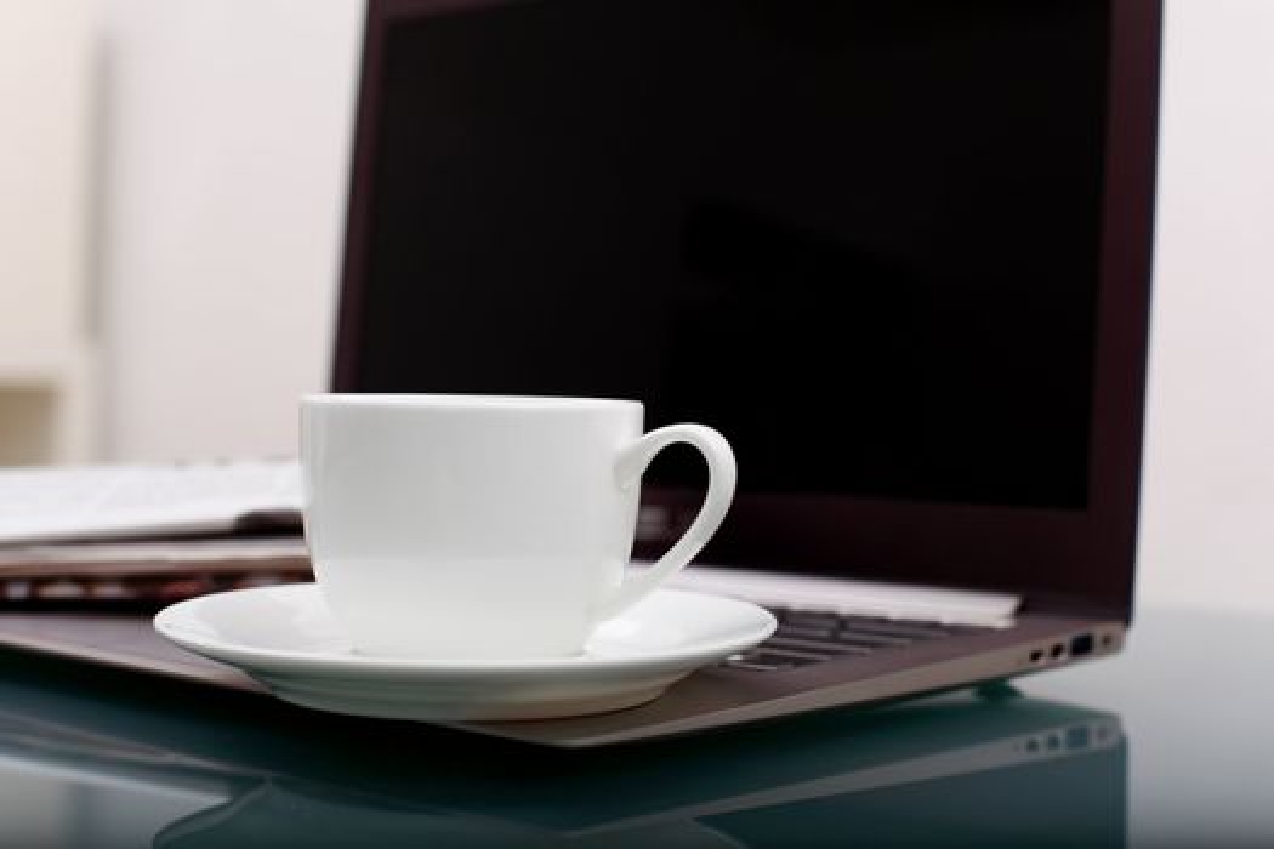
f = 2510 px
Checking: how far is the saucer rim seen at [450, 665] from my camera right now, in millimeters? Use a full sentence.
In this image, the depth of the saucer rim seen at [450, 665] is roughly 574 mm.
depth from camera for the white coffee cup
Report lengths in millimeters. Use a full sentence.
Relative to the camera, the white coffee cup sits at a depth of 628 mm.
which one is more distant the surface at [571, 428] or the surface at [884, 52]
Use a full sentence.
Given the surface at [571, 428] and the surface at [884, 52], the farther one from the lens is the surface at [884, 52].
